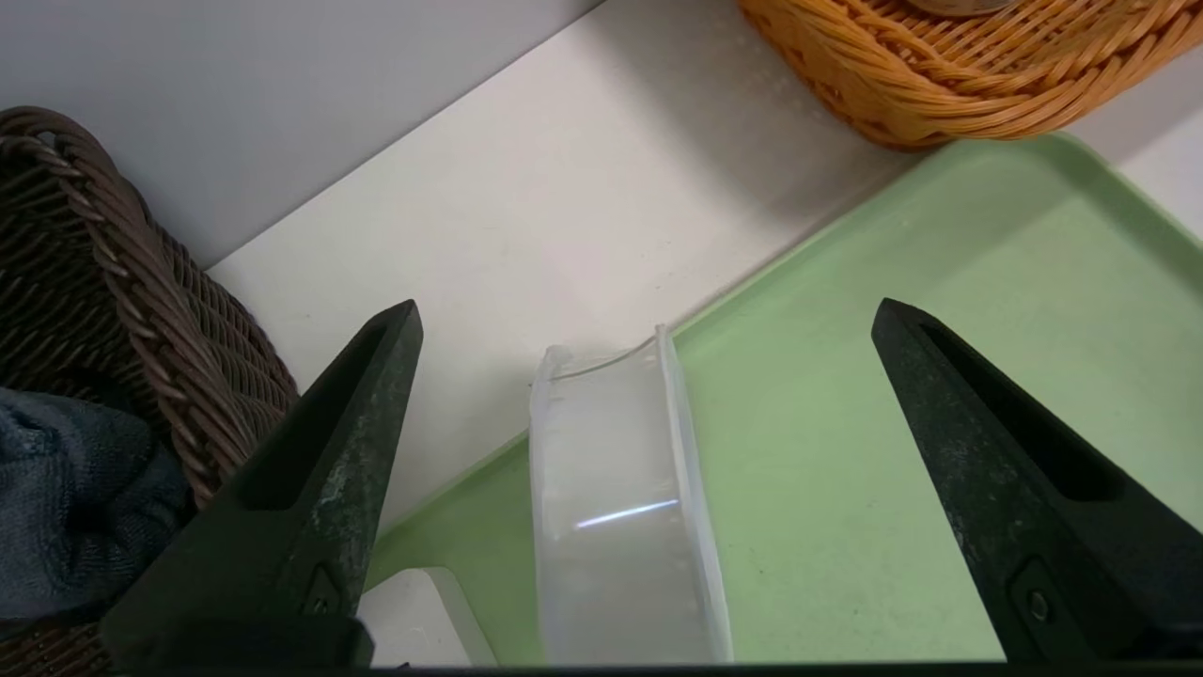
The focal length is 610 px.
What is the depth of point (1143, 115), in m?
0.240
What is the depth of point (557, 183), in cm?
28.4
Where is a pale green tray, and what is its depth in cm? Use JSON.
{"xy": [1008, 238], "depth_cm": 23.6}
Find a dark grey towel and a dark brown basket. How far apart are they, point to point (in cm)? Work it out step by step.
Dark grey towel: at (94, 487), depth ≈ 17.2 cm
Dark brown basket: at (72, 322), depth ≈ 25.9 cm
Difference across the image ≈ 9.5 cm
Depth difference = 25.9 − 17.2 = 8.7 cm
Total distance = √(difference across the image² + depth difference²) = √(9.5² + 8.7²) = 12.9 cm
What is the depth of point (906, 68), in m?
0.202
